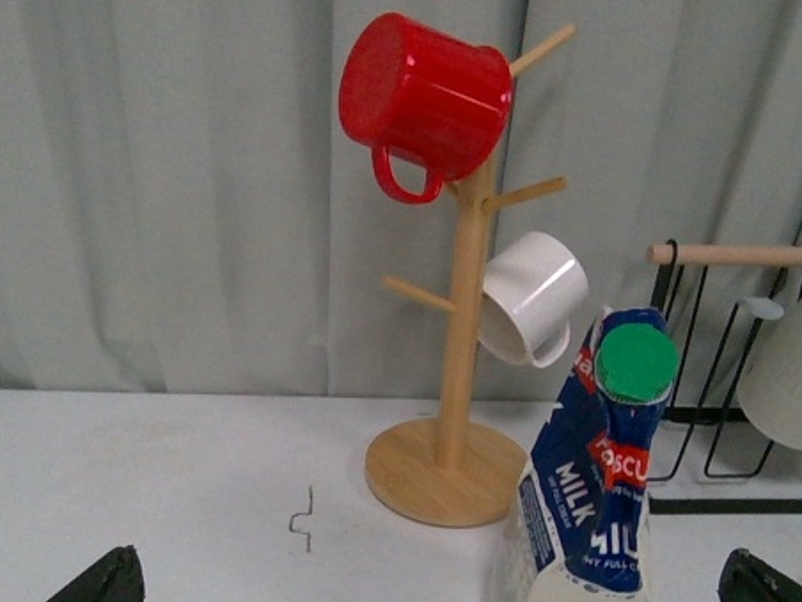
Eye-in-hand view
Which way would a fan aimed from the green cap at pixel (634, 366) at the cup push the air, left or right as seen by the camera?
Left.
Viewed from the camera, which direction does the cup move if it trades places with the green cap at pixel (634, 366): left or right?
Right.
